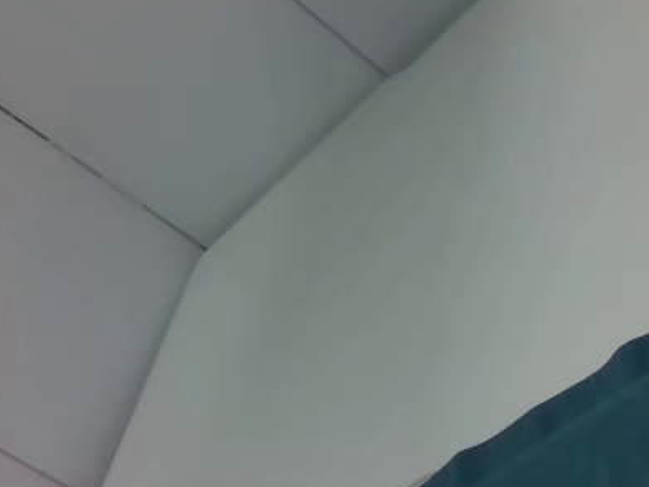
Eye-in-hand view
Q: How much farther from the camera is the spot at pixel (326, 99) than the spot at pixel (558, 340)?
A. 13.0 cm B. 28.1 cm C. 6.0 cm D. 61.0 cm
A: D
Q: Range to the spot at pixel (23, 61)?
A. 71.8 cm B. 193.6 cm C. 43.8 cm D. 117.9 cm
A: D
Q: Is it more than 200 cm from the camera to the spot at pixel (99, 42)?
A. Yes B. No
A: B
